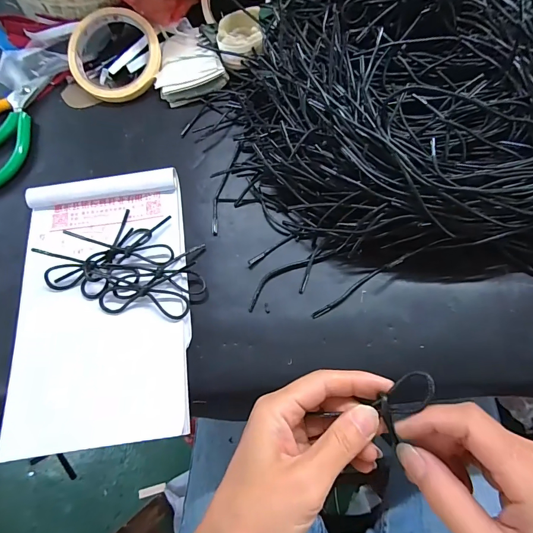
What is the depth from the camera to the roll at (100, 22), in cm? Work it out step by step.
Edges: (114, 6), (114, 103)
True size parallel to the image plane ≈ 9.9 cm
Apparent size = 103 − 6 = 97 px
Focal length ≈ 360 px
Depth = focal length × true size ÷ apparent size = 360 × 9.9 ÷ 97 = 36.7 cm
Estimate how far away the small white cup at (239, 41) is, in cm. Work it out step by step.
Edges: (239, 10), (239, 69)
True size parallel to the image plane ≈ 6.0 cm
Apparent size = 69 − 10 = 59 px
Depth = focal length × true size ÷ apparent size = 360 × 6.0 ÷ 59 = 36.6 cm
